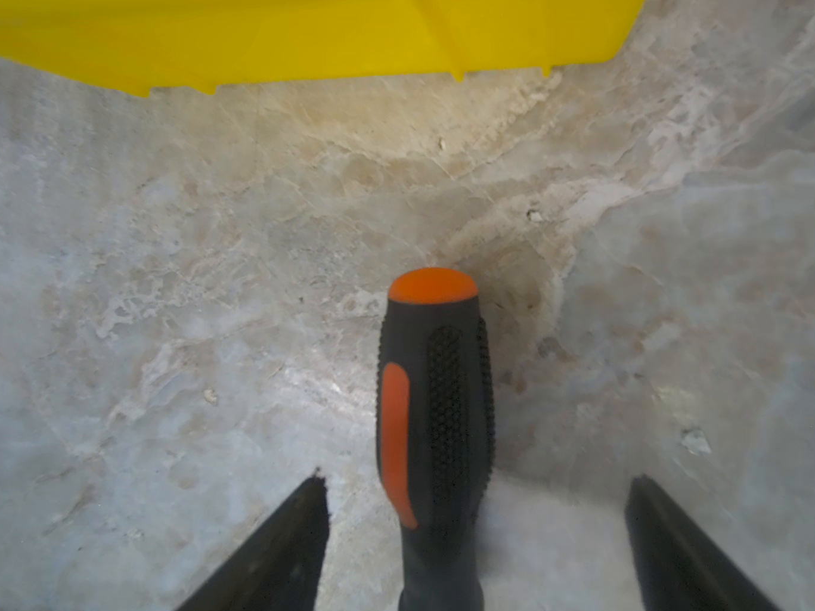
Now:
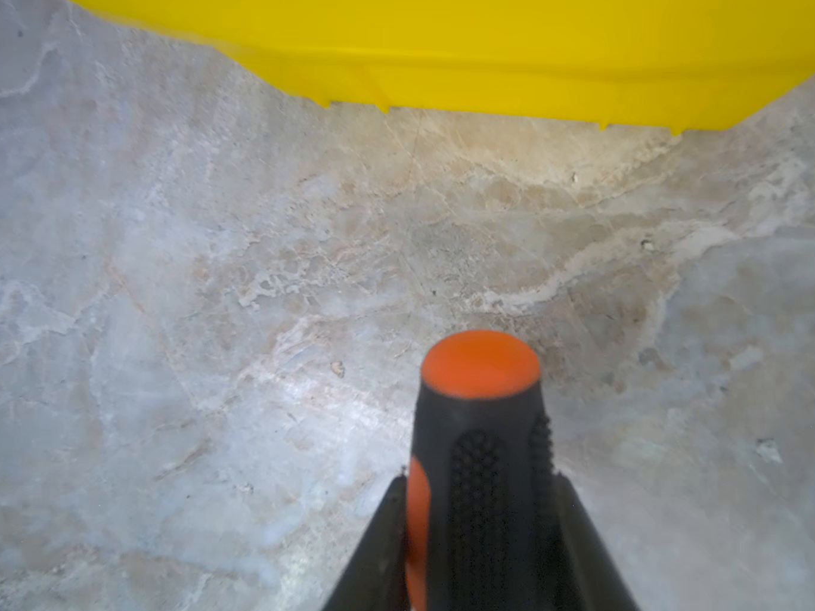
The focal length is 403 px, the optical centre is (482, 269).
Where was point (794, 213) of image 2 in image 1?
[704, 154]
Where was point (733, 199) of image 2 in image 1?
[630, 147]
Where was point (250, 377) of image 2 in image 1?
[121, 415]
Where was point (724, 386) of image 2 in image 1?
[638, 372]
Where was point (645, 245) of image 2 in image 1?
[531, 215]
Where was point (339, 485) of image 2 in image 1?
[231, 522]
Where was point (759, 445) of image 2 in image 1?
[685, 436]
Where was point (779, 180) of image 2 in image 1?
[683, 116]
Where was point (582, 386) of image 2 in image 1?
hidden
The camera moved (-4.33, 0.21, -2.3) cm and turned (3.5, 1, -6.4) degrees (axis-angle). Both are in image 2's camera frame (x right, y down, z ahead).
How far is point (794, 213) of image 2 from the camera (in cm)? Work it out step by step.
Match in image 1: (704, 154)
Lens distortion: small
Without the rotation = (704, 154) rotated by (-3.5, -1, 6.4) degrees = (702, 205)
Parallax in x = 702 - 794 = -92 px
Pixels from centre = 702 - 482 = 220 px
Depth = (focal length · move right - pixels from centre · move ahead) / parallax = (403 · (-4.33) - 220 · (-2.3)) / (-92) = (-1744.99 - (-506)) / (-92) = -1238.99 / (-92) = 13.5 cm
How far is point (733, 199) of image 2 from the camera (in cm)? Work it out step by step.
Match in image 1: (630, 147)
Lens distortion: small
Without the rotation = (630, 147) rotated by (-3.5, -1, 6.4) degrees = (631, 190)
Parallax in x = 631 - 733 = -102 px
Pixels from centre = 631 - 482 = 149 px
Depth = (focal length · move right - pixels from centre · move ahead) / parallax = (403 · (-4.33) - 149 · (-2.3)) / (-102) = (-1744.99 - (-342.7)) / (-102) = -1402.29 / (-102) = 13.7 cm
